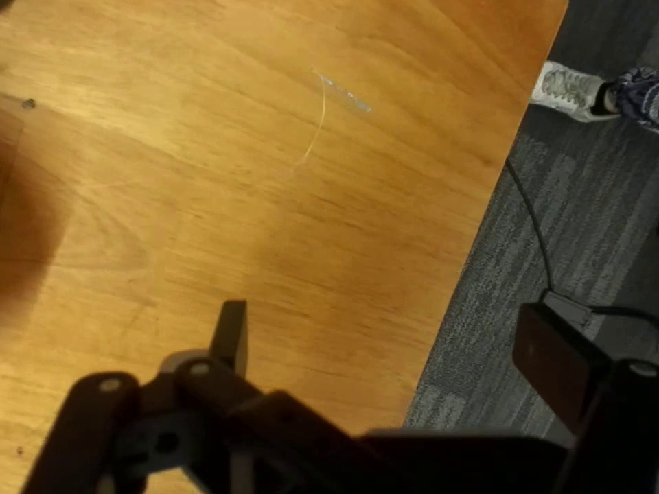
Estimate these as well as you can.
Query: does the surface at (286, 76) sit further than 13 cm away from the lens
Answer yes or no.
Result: yes
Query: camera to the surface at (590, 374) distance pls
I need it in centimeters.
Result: 13.0 cm
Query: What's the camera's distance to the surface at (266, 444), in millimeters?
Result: 86 mm
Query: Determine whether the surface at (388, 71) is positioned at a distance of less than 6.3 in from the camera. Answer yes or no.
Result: no
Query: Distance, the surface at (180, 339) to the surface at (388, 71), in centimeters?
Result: 16.8 cm
